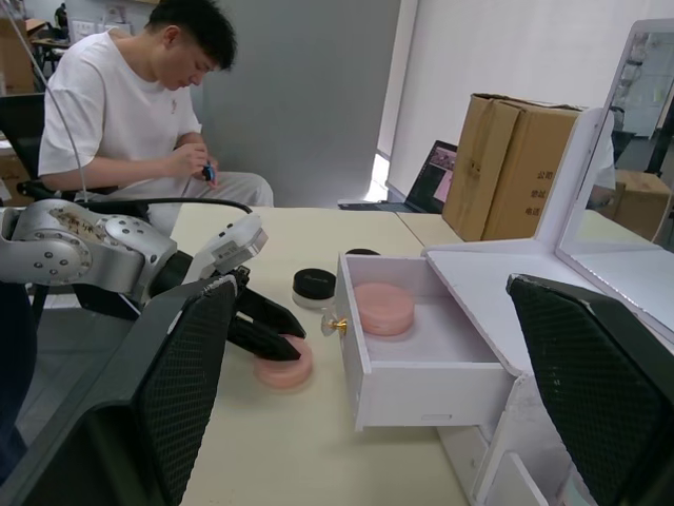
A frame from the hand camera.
Q: Need the farther of the spot at (342, 371) and the spot at (47, 151) from the camera.
A: Of the spot at (342, 371) and the spot at (47, 151), the more remote from the camera is the spot at (47, 151).
Q: Need the farther of the spot at (462, 279) and the seated person at pixel (147, 104) from the camera.
A: Of the spot at (462, 279) and the seated person at pixel (147, 104), the more remote from the camera is the seated person at pixel (147, 104).
Q: Need the farther of the spot at (105, 57) and the spot at (529, 440) from the camera.
A: Of the spot at (105, 57) and the spot at (529, 440), the more remote from the camera is the spot at (105, 57).
Q: Need the farther of the spot at (510, 205) and the spot at (186, 449) from the camera.
A: Of the spot at (510, 205) and the spot at (186, 449), the more remote from the camera is the spot at (510, 205).
Q: Estimate the true distance between the spot at (510, 205) and the seated person at pixel (147, 104).
A: Measured in 3D, the distance from the spot at (510, 205) to the seated person at pixel (147, 104) is 92.9 centimeters.
Q: Distance from the spot at (186, 449) to the spot at (105, 57)?
A: The spot at (105, 57) and the spot at (186, 449) sit about 116.6 centimeters from each other.
Q: Can you estimate how far the spot at (462, 279) is from the spot at (47, 151)?
A: The distance from the spot at (47, 151) to the spot at (462, 279) is 103.3 centimeters.
